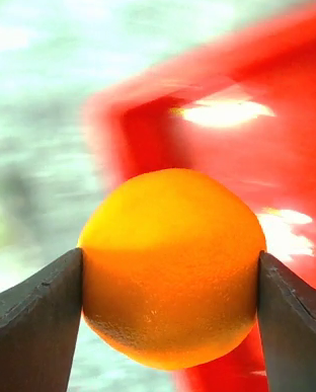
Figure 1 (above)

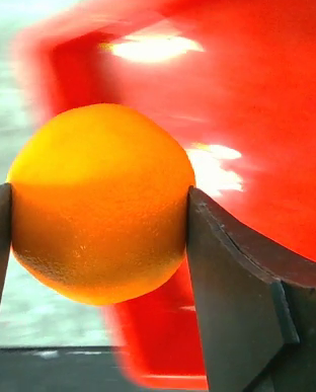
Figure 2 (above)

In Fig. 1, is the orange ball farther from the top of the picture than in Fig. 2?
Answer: yes
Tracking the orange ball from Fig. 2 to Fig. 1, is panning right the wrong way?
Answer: no
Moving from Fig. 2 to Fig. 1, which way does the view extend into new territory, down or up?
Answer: up
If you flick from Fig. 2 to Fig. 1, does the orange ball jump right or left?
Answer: right
